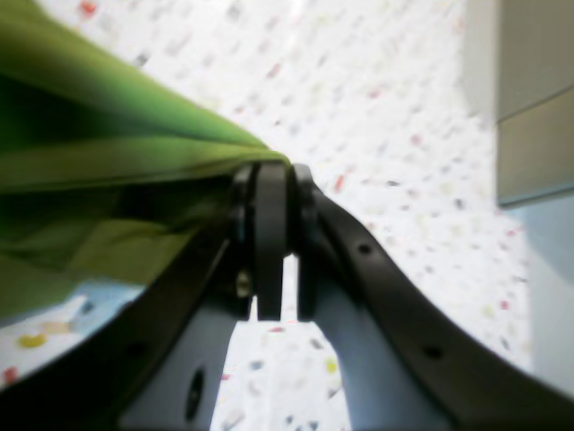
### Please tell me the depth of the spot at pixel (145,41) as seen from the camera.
10.5 inches

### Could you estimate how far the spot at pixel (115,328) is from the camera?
2.4 inches

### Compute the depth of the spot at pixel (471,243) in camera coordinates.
14.9 inches

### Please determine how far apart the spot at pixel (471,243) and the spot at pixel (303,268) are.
13.4 inches

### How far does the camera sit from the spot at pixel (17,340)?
7.8 inches

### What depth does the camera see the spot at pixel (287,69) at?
12.6 inches

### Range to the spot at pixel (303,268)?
3.7 inches

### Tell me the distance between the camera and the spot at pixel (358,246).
3.2 inches

